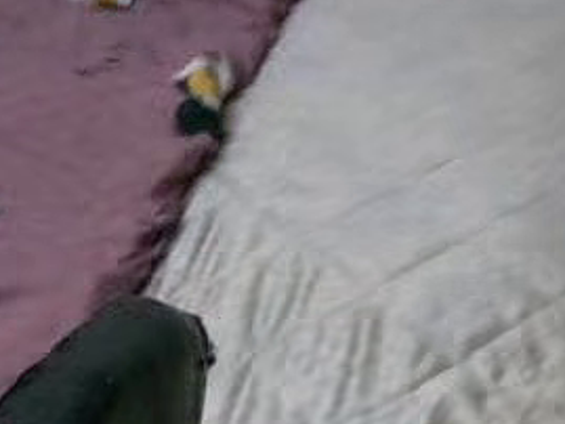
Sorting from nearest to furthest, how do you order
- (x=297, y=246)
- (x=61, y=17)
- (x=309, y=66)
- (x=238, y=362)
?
(x=238, y=362) < (x=297, y=246) < (x=309, y=66) < (x=61, y=17)

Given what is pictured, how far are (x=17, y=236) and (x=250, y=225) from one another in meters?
0.18

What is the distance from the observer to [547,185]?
710 millimetres

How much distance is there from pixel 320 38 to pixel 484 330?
20.69 inches

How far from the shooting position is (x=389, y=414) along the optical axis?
1.759 ft

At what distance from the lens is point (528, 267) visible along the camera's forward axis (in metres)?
0.63

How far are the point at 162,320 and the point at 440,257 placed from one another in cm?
58.2

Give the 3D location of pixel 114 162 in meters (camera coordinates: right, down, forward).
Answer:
(-0.145, -0.042, 0.799)

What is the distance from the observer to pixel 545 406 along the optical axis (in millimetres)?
517

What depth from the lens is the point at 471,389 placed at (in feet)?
1.77

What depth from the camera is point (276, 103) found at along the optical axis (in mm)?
902

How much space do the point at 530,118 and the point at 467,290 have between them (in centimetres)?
25.7

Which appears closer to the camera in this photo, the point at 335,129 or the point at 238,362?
the point at 238,362

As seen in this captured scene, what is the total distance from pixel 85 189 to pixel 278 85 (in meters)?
0.26

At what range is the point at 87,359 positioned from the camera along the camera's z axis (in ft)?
0.26

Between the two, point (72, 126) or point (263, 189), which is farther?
point (72, 126)

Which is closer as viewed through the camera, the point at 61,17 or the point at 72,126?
the point at 72,126

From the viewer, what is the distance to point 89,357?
81 mm

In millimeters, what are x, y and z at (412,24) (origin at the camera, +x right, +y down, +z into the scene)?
(154, -220, 1013)

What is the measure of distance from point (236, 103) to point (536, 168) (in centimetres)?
33.0

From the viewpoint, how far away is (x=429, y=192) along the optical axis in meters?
0.73

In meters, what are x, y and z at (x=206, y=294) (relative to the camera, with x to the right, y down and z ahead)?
(-0.056, 0.064, 0.667)

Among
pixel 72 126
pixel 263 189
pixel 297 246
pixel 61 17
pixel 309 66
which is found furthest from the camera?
pixel 61 17
